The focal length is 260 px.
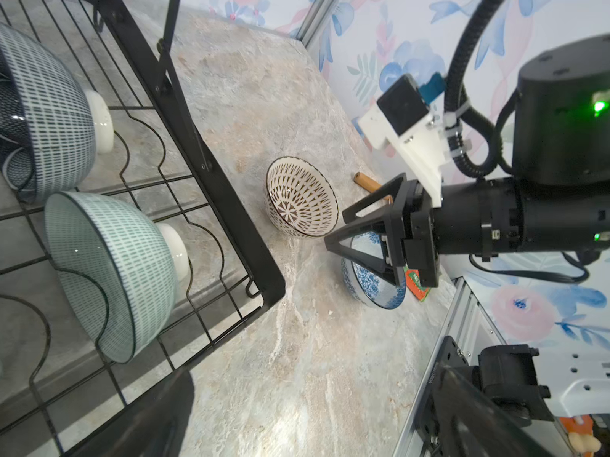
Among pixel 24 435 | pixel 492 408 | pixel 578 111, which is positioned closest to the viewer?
pixel 492 408

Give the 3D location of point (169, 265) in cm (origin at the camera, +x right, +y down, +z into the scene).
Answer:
(-9.0, 2.3, 17.5)

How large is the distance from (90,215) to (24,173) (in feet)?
0.46

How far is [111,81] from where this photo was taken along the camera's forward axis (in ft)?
1.01

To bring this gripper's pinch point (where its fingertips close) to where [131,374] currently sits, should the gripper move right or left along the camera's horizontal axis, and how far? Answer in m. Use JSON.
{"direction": "left", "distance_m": 0.147}

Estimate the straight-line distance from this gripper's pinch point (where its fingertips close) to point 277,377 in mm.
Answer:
214

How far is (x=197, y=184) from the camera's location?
12.58 inches

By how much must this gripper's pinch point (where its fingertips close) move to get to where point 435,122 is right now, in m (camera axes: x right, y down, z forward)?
(0.084, -0.119, 0.076)

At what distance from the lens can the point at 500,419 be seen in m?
0.07

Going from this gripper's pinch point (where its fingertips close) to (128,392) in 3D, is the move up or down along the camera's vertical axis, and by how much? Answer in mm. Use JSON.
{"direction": "down", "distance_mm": 71}

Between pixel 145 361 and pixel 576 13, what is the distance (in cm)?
74.9

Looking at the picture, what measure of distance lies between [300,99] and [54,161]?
0.45 metres

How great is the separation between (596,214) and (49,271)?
1.297 feet

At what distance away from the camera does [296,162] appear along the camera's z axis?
1.189 ft

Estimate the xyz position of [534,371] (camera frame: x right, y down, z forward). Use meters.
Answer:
(0.297, 0.173, 0.314)

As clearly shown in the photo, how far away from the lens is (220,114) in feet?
1.29

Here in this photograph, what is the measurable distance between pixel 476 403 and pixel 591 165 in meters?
0.16

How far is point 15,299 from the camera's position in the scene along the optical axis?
186 millimetres

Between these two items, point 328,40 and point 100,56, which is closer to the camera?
point 100,56

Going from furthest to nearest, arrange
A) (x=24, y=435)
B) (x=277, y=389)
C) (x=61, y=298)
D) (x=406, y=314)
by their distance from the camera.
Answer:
(x=406, y=314) → (x=277, y=389) → (x=61, y=298) → (x=24, y=435)

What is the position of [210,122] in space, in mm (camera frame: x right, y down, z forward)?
(-134, -141, 375)

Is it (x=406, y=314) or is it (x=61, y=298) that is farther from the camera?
(x=406, y=314)

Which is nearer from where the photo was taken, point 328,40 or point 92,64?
point 92,64

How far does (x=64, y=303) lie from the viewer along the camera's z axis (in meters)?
0.21

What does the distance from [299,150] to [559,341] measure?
704mm

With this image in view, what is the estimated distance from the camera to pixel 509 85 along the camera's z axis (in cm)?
48.0

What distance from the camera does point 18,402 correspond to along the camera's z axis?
178 millimetres
